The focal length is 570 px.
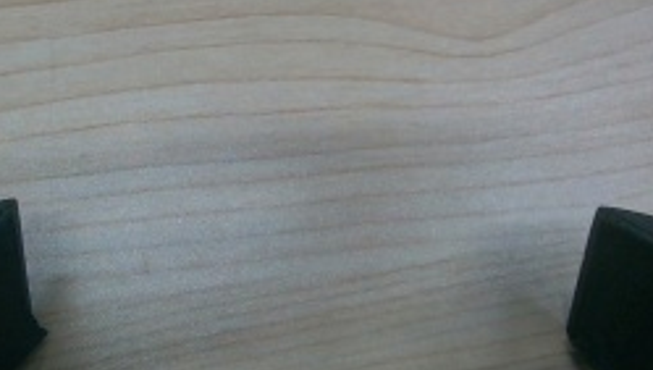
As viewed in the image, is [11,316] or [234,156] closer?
[11,316]

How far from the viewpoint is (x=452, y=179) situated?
0.379 ft

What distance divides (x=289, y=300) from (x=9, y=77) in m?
0.076

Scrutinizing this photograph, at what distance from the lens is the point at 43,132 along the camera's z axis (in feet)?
0.357

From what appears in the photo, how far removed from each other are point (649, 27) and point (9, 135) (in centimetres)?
14.1

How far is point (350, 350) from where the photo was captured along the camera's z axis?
0.321ft

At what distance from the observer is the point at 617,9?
0.463ft

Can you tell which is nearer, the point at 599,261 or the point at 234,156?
the point at 599,261

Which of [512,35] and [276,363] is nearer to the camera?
[276,363]

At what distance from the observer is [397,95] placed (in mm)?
123

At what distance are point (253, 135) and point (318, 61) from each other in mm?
23

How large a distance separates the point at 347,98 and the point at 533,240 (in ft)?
0.149

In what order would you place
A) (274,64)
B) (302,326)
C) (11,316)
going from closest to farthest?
(11,316) → (302,326) → (274,64)

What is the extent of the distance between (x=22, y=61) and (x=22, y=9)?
15 millimetres

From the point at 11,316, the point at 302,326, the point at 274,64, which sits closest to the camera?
the point at 11,316

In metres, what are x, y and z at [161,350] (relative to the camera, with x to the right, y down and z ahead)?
(-0.028, 0.028, 0.094)

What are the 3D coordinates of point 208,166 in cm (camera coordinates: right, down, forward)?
(-2.3, -0.4, 11.0)

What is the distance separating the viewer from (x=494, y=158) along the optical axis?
0.389 feet

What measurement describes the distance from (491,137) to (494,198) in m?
0.014

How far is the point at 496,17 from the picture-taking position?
136 mm

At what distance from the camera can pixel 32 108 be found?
111 millimetres

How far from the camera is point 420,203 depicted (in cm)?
11.2

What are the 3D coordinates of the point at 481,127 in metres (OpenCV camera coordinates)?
(0.031, -0.012, 0.122)
